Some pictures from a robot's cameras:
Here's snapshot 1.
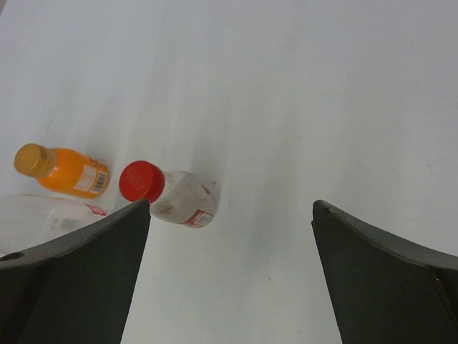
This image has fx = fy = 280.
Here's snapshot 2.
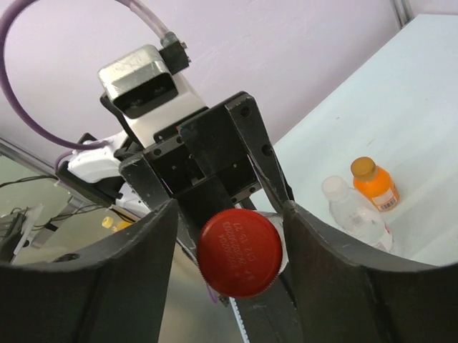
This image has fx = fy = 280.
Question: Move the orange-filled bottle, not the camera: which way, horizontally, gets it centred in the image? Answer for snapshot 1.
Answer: right

